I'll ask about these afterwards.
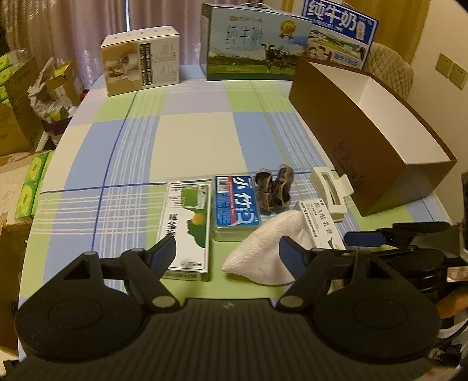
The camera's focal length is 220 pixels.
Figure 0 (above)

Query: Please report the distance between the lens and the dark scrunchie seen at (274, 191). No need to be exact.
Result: Roughly 26 cm
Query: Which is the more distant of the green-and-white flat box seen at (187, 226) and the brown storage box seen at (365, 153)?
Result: The brown storage box
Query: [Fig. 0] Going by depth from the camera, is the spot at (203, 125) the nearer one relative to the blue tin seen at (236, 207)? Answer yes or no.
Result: No
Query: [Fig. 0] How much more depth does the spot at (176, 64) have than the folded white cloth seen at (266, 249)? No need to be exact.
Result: Roughly 26 cm
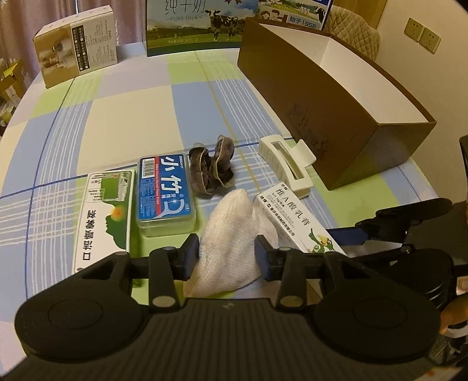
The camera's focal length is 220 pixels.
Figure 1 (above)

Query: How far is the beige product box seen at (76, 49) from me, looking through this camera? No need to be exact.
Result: Roughly 30 cm
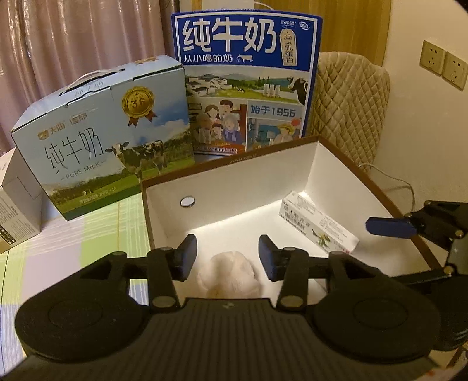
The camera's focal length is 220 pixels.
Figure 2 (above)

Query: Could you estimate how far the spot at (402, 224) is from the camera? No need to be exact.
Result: Roughly 15 cm
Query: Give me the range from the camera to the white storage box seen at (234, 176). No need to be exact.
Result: Roughly 27 cm
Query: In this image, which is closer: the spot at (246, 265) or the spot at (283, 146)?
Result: The spot at (246, 265)
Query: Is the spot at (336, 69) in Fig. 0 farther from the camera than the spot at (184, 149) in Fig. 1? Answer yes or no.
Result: Yes
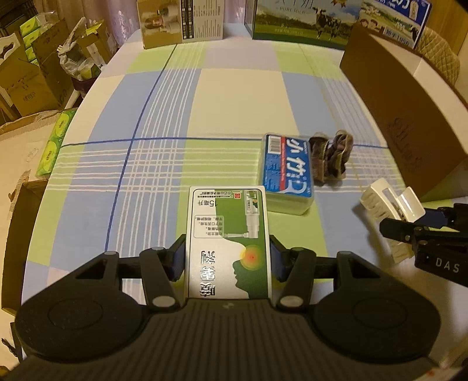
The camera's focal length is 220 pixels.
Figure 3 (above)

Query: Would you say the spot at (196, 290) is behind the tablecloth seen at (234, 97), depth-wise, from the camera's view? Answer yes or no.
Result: No
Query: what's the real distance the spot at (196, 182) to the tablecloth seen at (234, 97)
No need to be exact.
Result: Roughly 16 cm
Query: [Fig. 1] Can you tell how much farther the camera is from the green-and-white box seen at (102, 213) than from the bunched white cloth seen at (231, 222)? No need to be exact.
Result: Roughly 3 cm
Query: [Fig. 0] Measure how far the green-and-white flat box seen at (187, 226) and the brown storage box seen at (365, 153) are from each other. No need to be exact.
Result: Roughly 27 cm
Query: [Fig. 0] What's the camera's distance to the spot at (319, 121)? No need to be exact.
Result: Roughly 38 cm
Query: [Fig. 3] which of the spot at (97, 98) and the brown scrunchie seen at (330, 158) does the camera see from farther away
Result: The spot at (97, 98)
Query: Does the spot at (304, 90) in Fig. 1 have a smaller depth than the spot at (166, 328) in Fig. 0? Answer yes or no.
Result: No
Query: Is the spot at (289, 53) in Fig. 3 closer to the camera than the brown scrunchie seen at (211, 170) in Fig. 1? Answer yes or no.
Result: No
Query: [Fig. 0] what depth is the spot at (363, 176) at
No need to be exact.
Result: Roughly 28 cm
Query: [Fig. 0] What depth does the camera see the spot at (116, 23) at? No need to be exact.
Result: Roughly 91 cm
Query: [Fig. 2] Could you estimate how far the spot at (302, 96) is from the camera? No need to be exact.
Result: Roughly 32 cm
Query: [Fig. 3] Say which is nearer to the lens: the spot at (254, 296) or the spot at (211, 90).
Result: The spot at (254, 296)
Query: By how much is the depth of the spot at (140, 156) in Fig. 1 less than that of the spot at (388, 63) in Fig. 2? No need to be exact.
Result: 25 cm
